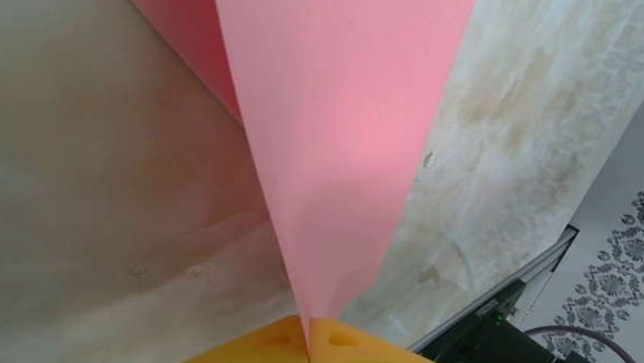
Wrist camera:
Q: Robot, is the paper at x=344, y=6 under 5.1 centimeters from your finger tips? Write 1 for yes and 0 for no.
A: 0
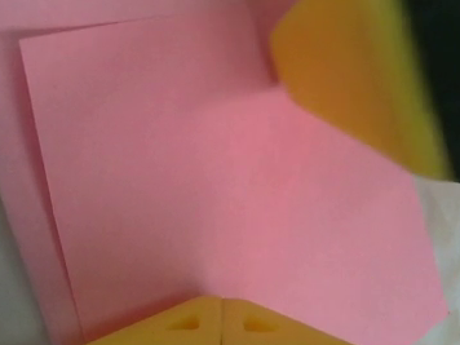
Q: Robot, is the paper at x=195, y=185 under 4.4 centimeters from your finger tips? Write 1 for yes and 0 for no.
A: 1
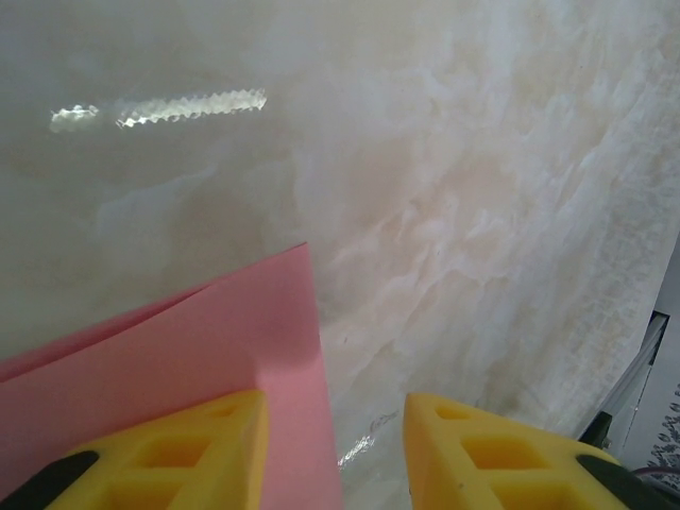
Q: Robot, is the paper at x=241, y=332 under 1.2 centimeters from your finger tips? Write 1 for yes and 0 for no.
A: 0
